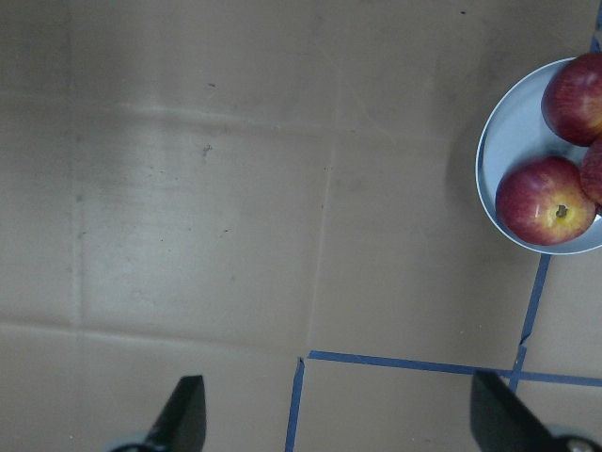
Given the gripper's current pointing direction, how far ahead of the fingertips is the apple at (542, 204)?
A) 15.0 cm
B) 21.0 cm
B

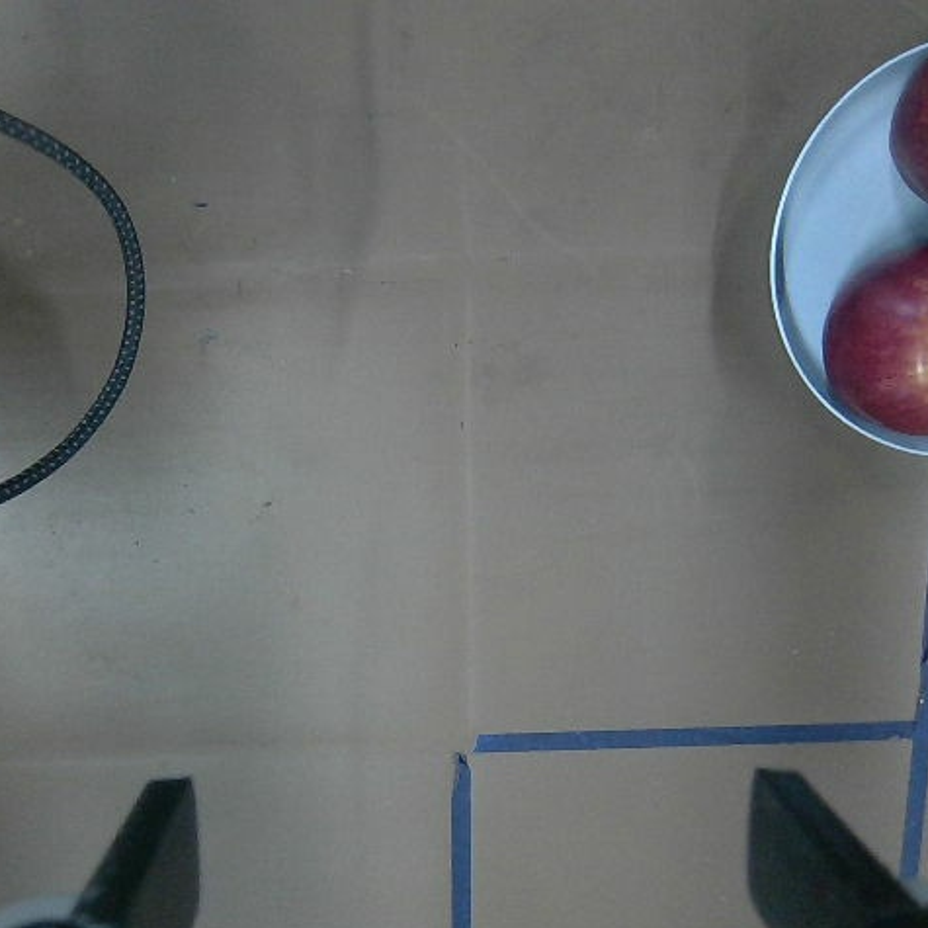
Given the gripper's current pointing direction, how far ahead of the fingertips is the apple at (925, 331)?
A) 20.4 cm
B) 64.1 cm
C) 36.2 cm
A

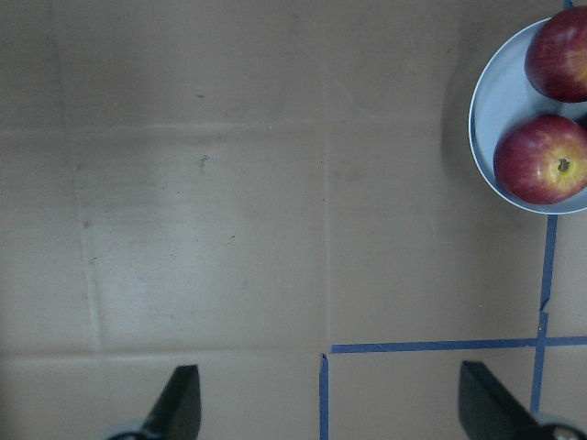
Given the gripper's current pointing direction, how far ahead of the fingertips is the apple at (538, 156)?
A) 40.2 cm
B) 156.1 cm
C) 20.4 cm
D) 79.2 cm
C

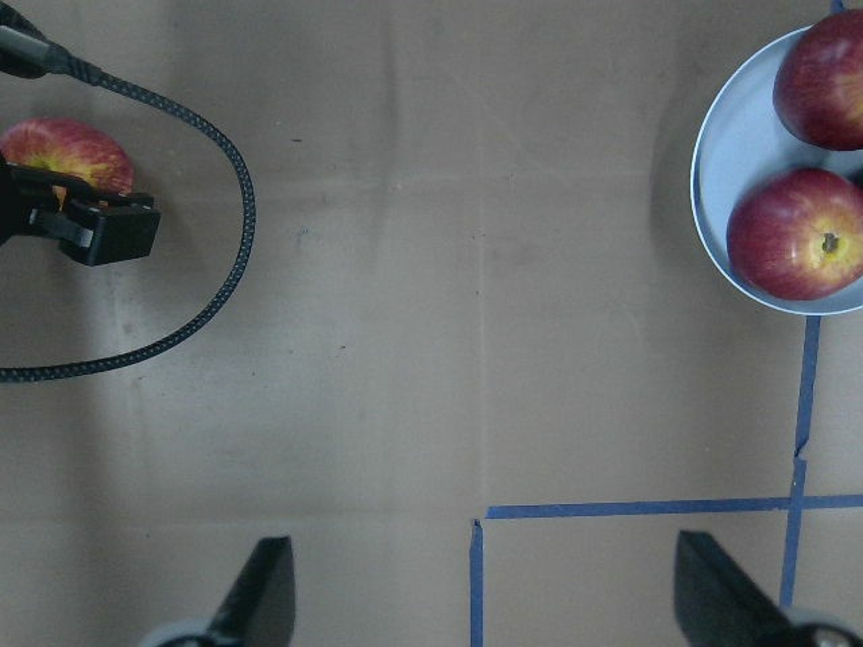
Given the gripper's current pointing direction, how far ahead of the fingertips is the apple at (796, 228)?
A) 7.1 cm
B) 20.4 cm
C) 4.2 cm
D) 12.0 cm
B

